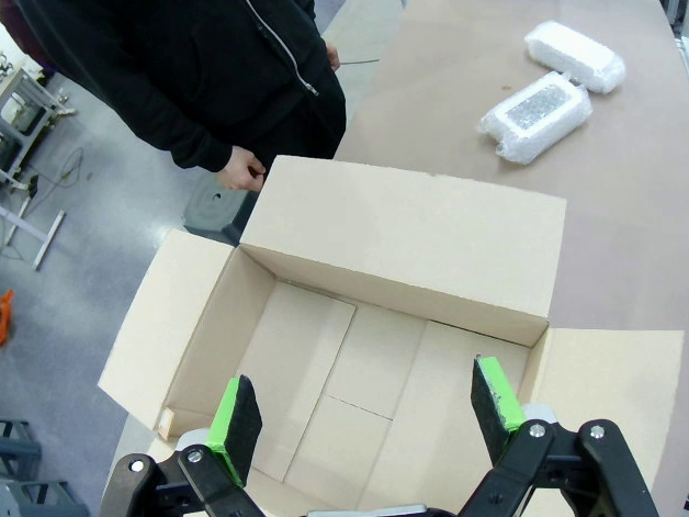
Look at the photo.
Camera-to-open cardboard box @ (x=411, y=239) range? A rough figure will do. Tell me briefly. About 385 mm.
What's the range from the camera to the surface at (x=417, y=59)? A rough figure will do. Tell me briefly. 650 mm from the camera.
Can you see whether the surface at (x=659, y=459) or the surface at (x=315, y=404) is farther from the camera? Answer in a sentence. The surface at (x=315, y=404) is the farther one.
